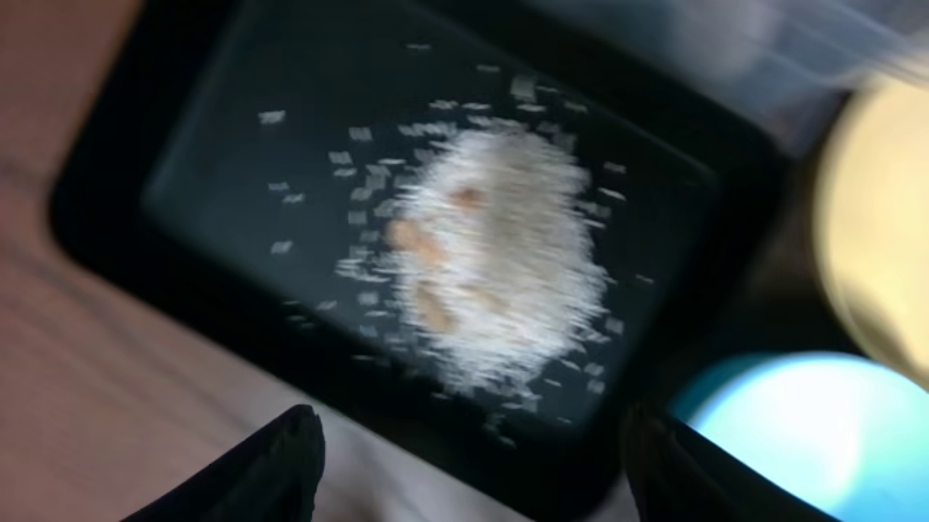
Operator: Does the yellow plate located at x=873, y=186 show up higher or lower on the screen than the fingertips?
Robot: Higher
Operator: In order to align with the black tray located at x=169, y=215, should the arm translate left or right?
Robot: Left
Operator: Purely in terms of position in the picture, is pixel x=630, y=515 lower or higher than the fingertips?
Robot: Lower
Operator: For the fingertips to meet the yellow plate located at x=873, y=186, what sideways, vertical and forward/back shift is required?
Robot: Right by 7.5 inches; up by 0.3 inches; forward by 5.6 inches
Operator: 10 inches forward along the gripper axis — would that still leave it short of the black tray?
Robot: No
